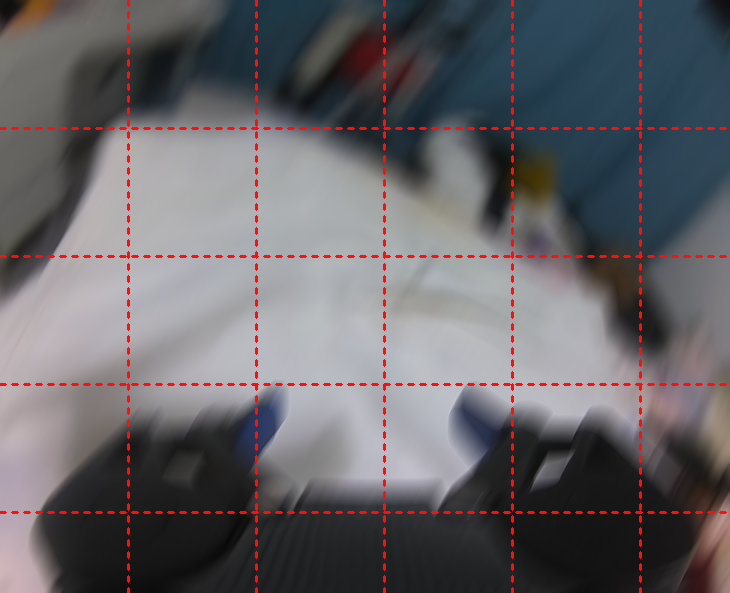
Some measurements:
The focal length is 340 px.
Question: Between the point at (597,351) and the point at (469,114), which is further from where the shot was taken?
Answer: the point at (469,114)

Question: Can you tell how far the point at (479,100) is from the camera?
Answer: approximately 4 ft

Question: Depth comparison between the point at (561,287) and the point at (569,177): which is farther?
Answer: the point at (569,177)

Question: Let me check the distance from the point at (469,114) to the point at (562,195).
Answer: approximately 2 ft

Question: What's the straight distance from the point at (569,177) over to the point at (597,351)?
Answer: approximately 4 ft

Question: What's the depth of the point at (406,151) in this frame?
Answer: approximately 5 ft

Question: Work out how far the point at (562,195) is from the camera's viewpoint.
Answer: approximately 5 ft

